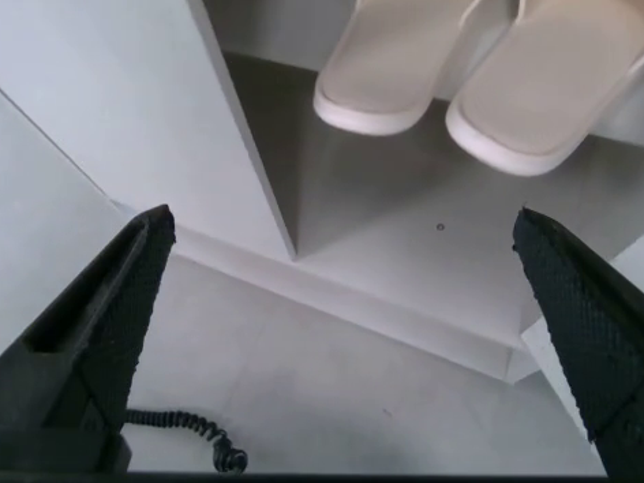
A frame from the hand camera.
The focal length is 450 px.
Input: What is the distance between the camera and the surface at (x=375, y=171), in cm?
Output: I'd estimate 50.2 centimeters.
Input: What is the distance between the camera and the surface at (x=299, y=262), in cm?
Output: I'd estimate 47.3 centimeters.
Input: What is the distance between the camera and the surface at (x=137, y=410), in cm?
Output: I'd estimate 53.2 centimeters.
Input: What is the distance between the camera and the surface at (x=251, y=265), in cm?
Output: I'd estimate 56.7 centimeters.
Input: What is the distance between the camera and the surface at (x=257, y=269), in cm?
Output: I'd estimate 56.4 centimeters.
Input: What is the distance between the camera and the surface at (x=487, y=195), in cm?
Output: I'd estimate 47.1 centimeters.
